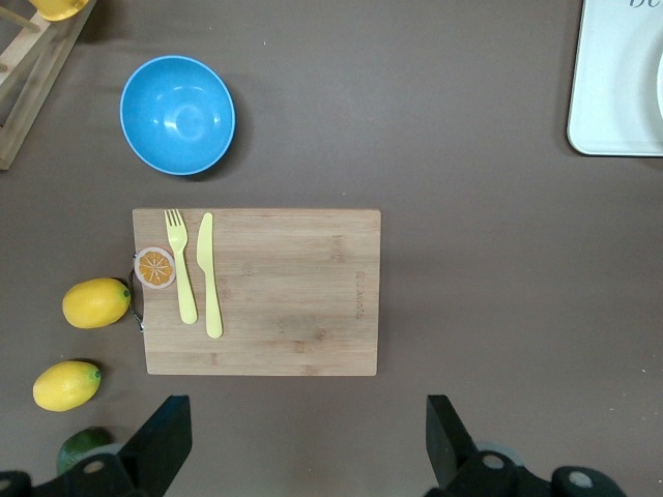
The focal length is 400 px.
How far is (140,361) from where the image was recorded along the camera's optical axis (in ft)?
1.902

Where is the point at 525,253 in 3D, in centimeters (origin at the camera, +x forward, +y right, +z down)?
(55.2, 26.3, 0.0)

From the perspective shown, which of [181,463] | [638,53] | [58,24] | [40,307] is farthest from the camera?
[40,307]

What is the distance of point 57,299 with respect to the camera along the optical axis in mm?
562

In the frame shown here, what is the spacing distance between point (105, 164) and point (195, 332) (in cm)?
25.6

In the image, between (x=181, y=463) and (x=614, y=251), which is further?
(x=614, y=251)

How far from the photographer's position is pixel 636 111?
0.517 meters

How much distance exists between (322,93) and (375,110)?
7.1cm

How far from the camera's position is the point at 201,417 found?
0.595 metres

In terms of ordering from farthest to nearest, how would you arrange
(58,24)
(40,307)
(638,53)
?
(40,307)
(638,53)
(58,24)

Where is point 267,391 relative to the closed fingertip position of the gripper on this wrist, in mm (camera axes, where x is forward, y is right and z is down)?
(423, -88, 142)

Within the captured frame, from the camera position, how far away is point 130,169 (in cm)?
53.0

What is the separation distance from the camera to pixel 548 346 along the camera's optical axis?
1.890 feet

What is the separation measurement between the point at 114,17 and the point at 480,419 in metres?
0.740

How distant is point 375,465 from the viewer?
0.609 meters

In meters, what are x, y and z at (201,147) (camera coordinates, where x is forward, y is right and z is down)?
(0.513, -0.171, -0.135)

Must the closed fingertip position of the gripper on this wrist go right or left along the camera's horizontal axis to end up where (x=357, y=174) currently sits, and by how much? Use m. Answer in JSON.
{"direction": "right", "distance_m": 0.041}

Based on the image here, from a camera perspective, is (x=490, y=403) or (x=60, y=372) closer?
(x=60, y=372)

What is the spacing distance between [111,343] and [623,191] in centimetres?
74.4

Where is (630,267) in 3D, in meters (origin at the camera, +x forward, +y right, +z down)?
(0.555, 0.413, 0.021)

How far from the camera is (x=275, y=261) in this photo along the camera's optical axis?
0.542 m

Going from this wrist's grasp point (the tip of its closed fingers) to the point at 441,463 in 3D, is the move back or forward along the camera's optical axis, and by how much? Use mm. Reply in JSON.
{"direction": "back", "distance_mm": 37}

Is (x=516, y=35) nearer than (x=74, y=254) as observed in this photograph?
Yes

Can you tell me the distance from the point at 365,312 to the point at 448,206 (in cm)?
18.2

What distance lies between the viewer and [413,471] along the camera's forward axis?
2.007ft

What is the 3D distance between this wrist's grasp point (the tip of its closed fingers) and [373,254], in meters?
0.386

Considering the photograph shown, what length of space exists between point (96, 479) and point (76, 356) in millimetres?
583
